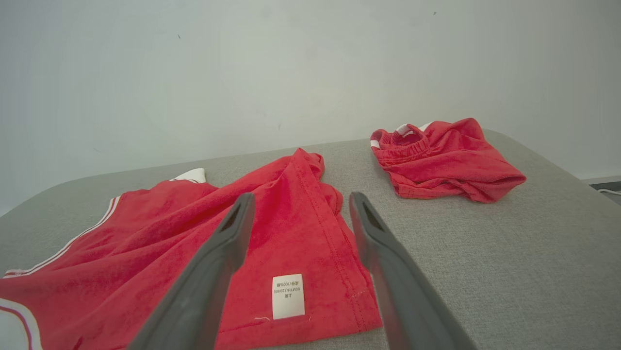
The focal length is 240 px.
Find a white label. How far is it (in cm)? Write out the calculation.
Location: (287, 288)
Opposite edges: (272, 297), (303, 295)
Apparent span = √((303 − 272)² + (297 − 295)²) = 31 px
Physical span ≈ 2.4 cm
Distance from the camera = focal length × physical span ÷ apparent span = 240 × 2.4 ÷ 31 = 18.6 cm
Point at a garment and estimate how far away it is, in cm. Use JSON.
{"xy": [440, 162], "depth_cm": 26.3}
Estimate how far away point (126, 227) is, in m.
0.275
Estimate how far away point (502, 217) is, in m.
0.235
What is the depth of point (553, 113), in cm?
49.9
